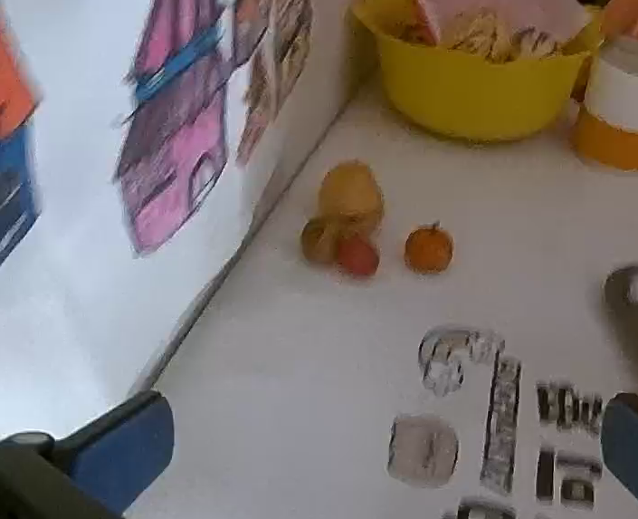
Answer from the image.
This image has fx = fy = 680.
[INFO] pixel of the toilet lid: not found
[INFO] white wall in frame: yes
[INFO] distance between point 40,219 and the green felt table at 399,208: not in view
